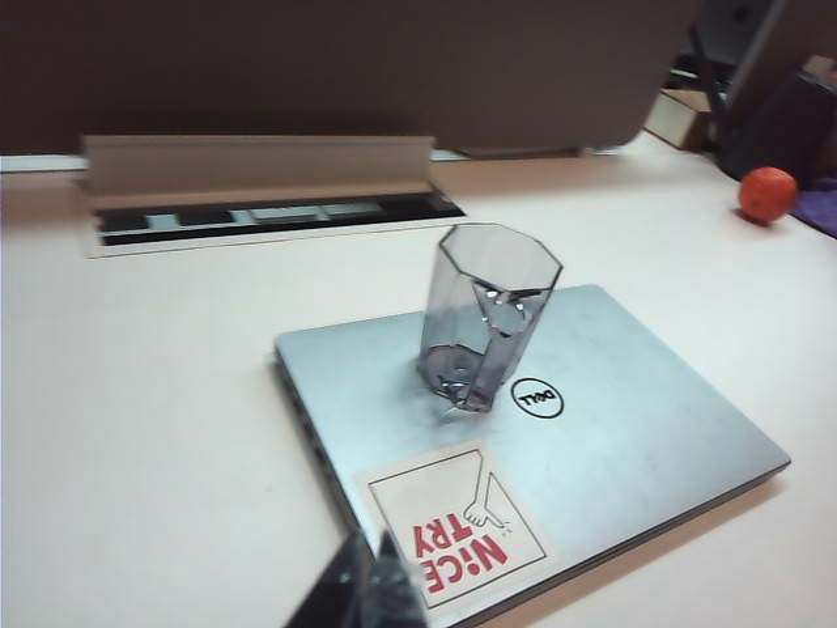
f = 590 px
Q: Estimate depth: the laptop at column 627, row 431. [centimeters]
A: ~42.6cm
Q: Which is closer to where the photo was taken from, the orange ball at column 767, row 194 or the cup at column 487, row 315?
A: the cup
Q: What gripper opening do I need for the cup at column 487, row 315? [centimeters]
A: ~7.2cm
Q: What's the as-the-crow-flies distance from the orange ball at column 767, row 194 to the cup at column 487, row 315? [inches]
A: ~26.9in
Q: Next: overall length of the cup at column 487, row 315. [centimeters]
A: ~12.4cm
